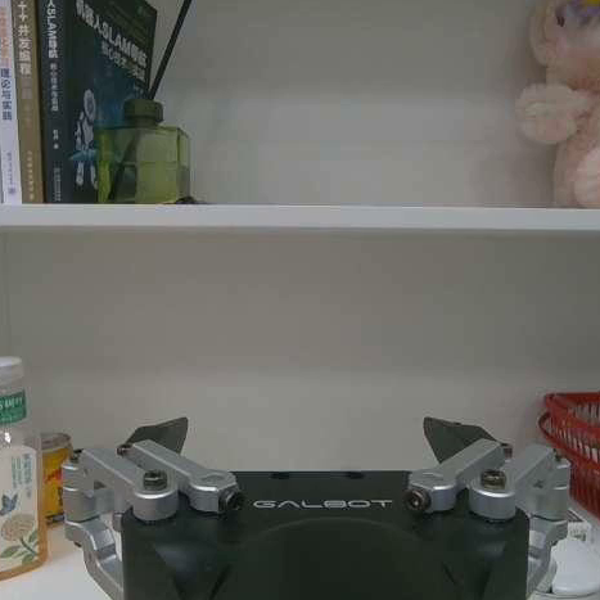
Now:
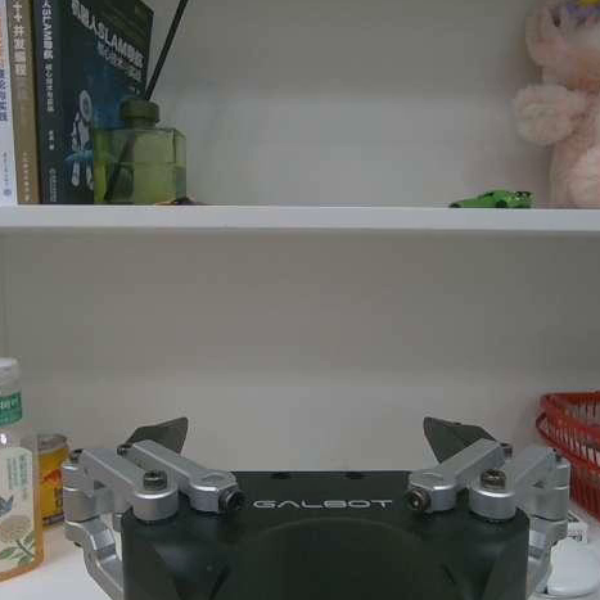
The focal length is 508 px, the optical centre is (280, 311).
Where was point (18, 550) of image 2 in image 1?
[22, 548]
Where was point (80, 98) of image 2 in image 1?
[84, 97]
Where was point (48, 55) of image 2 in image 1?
[52, 55]
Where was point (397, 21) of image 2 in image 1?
[401, 20]
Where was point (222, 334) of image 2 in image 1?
[226, 333]
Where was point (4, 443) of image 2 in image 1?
[8, 442]
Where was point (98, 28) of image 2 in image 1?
[102, 28]
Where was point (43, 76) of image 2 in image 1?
[47, 75]
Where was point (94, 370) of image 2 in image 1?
[97, 369]
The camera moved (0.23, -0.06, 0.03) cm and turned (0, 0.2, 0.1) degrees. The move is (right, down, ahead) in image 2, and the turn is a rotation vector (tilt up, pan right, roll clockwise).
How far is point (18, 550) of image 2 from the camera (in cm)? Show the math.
Match in image 1: (22, 548)
Lens distortion: small
Without the rotation = (22, 548) rotated by (0, -0.2, -0.1) degrees = (20, 549)
Disparity in x = 20 - 18 = 2 px, too small to triangulate
Depth by eye: about 47.6 cm
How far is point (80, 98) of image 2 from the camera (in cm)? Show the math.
Match in image 1: (84, 97)
Lens distortion: small
Without the rotation = (84, 97) rotated by (0, -0.2, -0.1) degrees = (82, 97)
Disparity in x = 82 - 80 = 2 px, too small to triangulate
Depth by eye: about 49.5 cm
